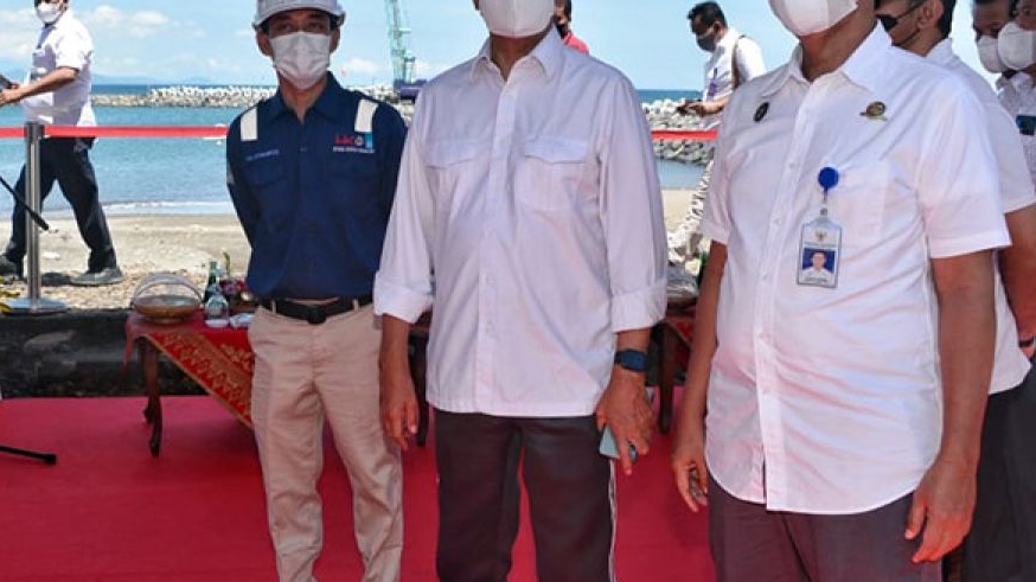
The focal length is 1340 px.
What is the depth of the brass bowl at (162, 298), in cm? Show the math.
Edge pixels: (130, 300), (202, 300)
Physical size ≈ 26.7 cm
Size in the image = 202 − 130 = 72 px
Distance from the camera = focal length × physical size / size in the image = 1340 × 26.7 / 72 = 496.9 cm
